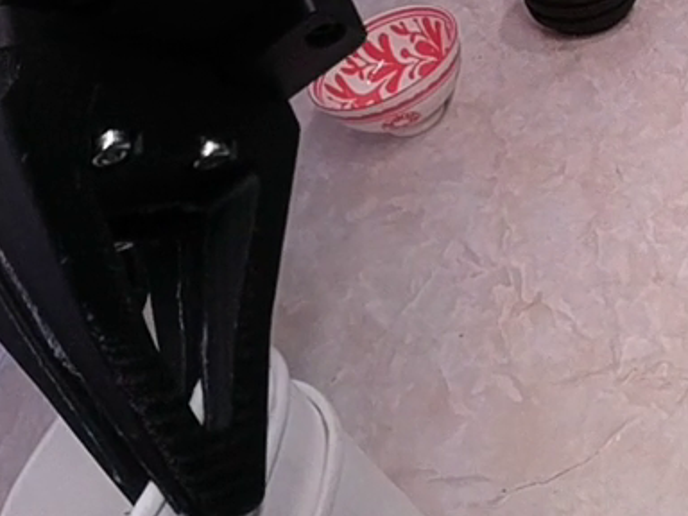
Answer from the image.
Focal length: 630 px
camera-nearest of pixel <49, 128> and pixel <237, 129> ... Pixel <49, 128>
